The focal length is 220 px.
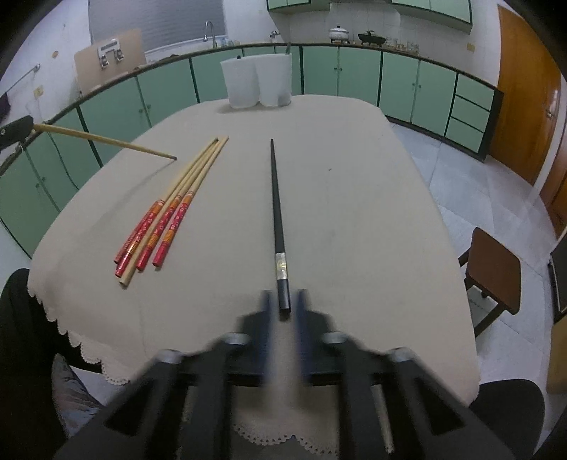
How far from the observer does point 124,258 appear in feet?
0.495

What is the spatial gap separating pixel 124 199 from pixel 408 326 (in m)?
0.328

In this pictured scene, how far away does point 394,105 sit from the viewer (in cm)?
166.2

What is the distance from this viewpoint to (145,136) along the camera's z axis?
1.340ft

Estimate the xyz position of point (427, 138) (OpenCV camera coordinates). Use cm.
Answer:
(136.0, -96.5, 156.2)

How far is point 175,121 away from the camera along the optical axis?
0.446 m

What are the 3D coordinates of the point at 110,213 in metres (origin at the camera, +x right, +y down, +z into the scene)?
(-0.221, -0.035, 0.212)

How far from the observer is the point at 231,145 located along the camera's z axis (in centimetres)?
28.5

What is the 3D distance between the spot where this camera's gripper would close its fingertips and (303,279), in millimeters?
21

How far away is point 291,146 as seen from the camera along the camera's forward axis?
271 millimetres

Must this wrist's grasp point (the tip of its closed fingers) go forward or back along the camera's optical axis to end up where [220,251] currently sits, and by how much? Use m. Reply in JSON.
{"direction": "forward", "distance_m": 0.032}

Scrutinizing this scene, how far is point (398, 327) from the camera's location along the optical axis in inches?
4.46

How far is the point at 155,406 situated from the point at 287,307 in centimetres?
9.3

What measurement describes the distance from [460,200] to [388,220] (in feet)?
4.223

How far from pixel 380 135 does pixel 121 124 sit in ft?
5.144

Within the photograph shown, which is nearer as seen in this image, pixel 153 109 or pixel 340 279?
pixel 340 279

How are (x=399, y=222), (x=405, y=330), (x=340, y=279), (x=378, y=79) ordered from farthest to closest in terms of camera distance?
(x=378, y=79), (x=399, y=222), (x=340, y=279), (x=405, y=330)

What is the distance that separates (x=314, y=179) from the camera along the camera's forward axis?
8.44 inches

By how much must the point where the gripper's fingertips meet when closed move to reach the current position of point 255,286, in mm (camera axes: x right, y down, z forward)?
(-20, -7, 12)

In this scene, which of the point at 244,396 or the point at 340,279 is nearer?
the point at 244,396

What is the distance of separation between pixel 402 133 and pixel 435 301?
6.660 ft

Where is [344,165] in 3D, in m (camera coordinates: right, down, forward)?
(0.070, -0.086, 0.233)

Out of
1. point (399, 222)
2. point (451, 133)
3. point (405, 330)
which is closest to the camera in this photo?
point (405, 330)

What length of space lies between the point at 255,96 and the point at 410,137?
5.789 ft

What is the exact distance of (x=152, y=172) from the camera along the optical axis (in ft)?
0.860

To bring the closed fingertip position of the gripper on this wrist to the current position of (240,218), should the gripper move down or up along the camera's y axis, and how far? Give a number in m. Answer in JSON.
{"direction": "up", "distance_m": 0.056}

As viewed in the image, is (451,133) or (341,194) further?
(451,133)
